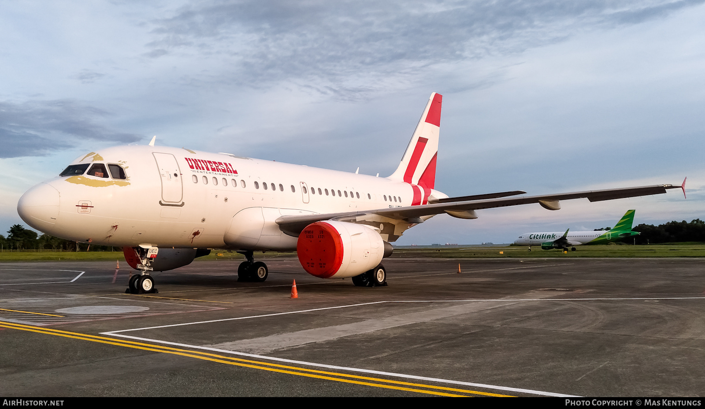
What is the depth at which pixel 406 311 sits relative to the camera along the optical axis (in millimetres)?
10703

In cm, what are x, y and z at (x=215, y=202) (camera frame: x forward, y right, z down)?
(1548, -428, -6)

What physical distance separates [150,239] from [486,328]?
10.3 m

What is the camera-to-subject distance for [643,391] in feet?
15.7

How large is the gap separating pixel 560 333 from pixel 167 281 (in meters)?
16.2

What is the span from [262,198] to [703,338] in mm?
12834

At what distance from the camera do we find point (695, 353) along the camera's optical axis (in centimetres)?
651

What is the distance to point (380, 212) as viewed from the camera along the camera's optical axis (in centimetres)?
1694

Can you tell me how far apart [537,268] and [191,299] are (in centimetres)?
2124

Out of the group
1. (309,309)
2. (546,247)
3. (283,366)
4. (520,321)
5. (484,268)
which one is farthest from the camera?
(546,247)

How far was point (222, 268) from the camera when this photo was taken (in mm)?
31547

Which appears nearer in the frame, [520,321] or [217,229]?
[520,321]

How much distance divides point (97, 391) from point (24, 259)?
1891 inches

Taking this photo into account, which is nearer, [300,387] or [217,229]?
[300,387]

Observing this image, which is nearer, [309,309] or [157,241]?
[309,309]

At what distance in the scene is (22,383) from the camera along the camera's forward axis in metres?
5.24

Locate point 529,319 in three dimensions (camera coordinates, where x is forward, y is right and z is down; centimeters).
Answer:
(946, 338, 220)

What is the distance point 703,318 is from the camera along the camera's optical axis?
9.53m

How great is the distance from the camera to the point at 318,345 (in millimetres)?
7125

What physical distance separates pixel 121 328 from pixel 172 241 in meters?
6.73

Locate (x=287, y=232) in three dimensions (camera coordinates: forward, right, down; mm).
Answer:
(17359, -2290, 979)

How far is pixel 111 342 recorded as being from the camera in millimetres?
7465

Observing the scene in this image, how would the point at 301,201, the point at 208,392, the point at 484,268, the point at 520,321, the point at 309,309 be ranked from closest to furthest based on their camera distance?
the point at 208,392 < the point at 520,321 < the point at 309,309 < the point at 301,201 < the point at 484,268
